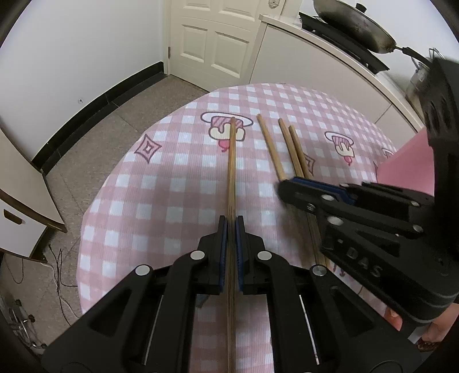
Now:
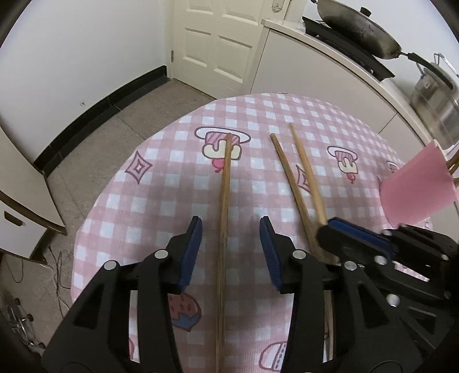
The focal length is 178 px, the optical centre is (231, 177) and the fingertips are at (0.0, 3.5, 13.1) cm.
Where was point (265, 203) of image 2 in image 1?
[269, 179]
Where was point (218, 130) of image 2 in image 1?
[222, 115]
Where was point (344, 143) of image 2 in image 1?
[341, 129]
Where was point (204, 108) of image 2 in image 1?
[208, 96]
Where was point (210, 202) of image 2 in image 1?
[218, 178]
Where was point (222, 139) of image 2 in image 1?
[227, 122]
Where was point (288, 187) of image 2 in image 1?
[291, 166]
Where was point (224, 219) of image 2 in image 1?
[231, 193]
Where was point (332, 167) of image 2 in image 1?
[330, 150]
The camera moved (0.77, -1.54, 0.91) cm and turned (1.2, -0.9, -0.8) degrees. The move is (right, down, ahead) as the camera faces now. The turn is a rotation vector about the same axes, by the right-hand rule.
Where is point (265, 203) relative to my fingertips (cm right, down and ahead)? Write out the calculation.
In image 1: (269, 179)
Lens distortion: small
Without the rotation = (269, 179) rotated by (-1.2, 0.9, 0.8) degrees = (272, 183)
Disparity in y = 183 − 203 = -20 px
Pixels from centre = 183 − 177 = 6 px
Depth = (focal length × move down − pixels from centre × move ahead) / disparity = (178 × (-1.54) − 6 × 0.91) / (-20) = (-274.12 − 5.46) / (-20) = -279.58 / (-20) = 14.0 cm
Right of the camera = (x − centre x) × depth / focal length = (265 − 231) × 14.0 / 178 = 2.7 cm
Down from the camera = (y − centre y) × depth / focal length = (203 − 177) × 14.0 / 178 = 2.0 cm
From the fingertips = (right, down, depth) − fingertips = (2.7, 2.0, 14.0) − (0.0, 3.5, 13.1) = (2.7, -1.5, 0.9) cm
If I closed now, would that point be between the fingertips? maybe
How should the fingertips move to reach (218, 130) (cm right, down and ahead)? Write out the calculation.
In image 1: (222, 115)
Lens distortion: too large to triangulate
Estimated depth ≈ 17.4 cm
Right of the camera = (x − centre x) × depth / focal length = (218 − 231) × 17.4 / 178 = -1.3 cm
Down from the camera = (y − centre y) × depth / focal length = (130 − 177) × 17.4 / 178 = -4.6 cm
From the fingertips = (right, down, depth) − fingertips = (-1.3, -4.6, 17.4) − (0.0, 3.5, 13.1) = (-1.3, -8.1, 4.3) cm
If I closed now, would that point be between the fingertips? no
